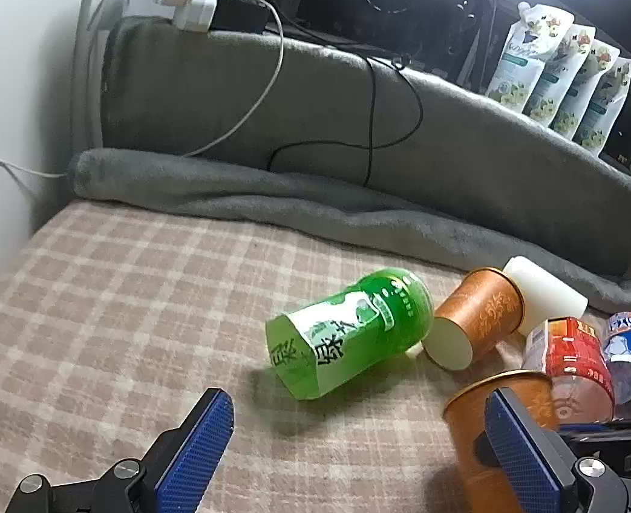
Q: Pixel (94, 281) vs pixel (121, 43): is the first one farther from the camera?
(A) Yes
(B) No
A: (B) No
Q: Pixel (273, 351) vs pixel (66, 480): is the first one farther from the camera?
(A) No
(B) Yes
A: (B) Yes
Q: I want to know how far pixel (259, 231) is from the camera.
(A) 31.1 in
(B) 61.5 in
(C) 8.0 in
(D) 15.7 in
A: (D) 15.7 in
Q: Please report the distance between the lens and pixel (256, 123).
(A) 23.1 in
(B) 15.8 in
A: (B) 15.8 in
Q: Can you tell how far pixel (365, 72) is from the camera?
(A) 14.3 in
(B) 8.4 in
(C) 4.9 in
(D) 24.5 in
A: (A) 14.3 in
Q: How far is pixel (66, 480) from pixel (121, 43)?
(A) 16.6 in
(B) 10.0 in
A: (A) 16.6 in
